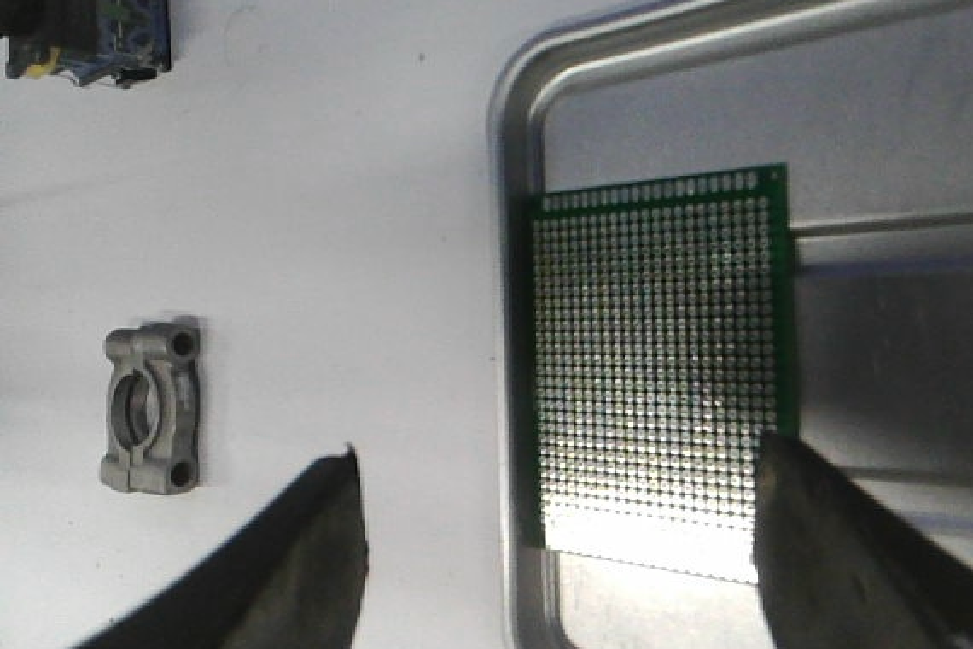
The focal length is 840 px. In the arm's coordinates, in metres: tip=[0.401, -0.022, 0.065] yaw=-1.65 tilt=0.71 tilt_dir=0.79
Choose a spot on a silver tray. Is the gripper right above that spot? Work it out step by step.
Silver tray: at (912, 69)
Where the gripper would land: (724, 457)
Offset right in the picture ≈ 0.038 m
Offset up in the picture ≈ 0.068 m
Picture right, in the arm's axes = (cos(yaw), sin(yaw)) = (cos(-1.65), sin(-1.65)) = (-0.079, -0.997)
Picture up, in the arm's axes = (-sin(yaw), cos(yaw)) = (0.997, -0.079)
Move = offset right × picture right + offset up × picture up = 0.038 × (-0.079, -0.997) + 0.068 × (0.997, -0.079) = (0.065, -0.043) m
New position = tip + move = (0.401, -0.022) + (0.065, -0.043) = (0.466, -0.065) m
Length of the move = √(0.065² + (-0.043)²) = 0.078 m
Lined up (within 0.02 m)? 0.078 ≥ 0.02, so no
